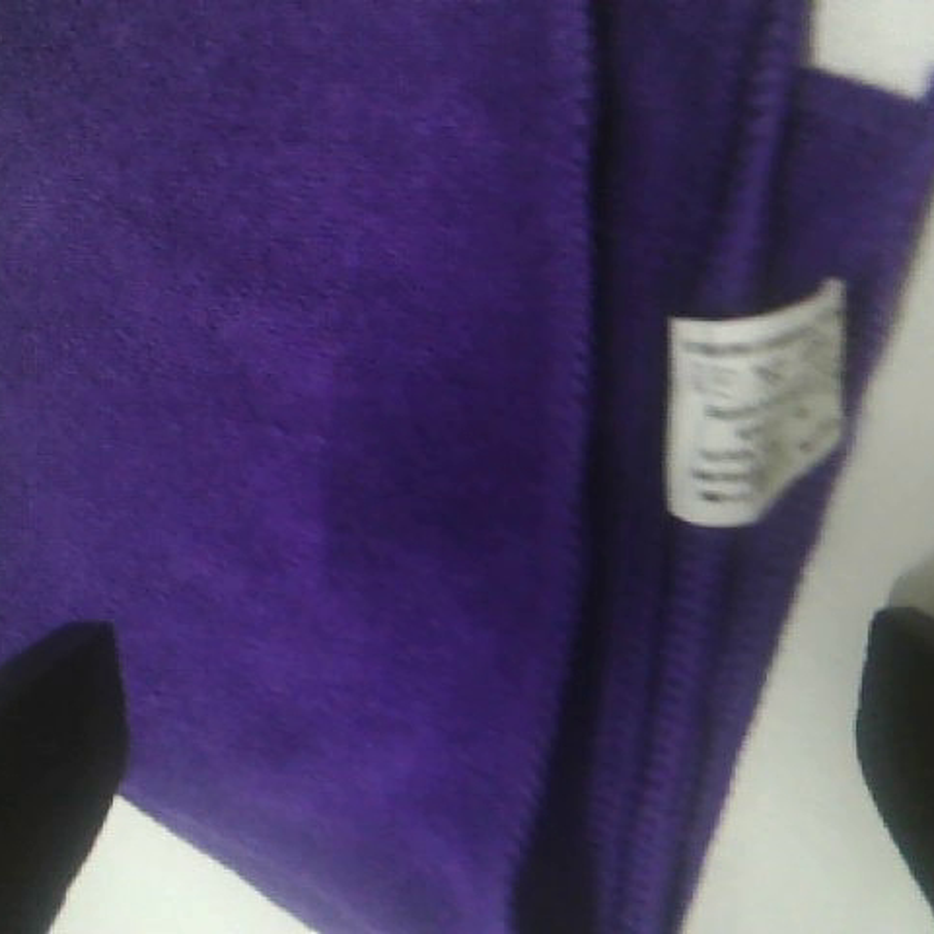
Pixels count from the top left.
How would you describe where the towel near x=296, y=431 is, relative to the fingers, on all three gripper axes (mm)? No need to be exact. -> 27 mm left, then 23 mm up, then 29 mm forward
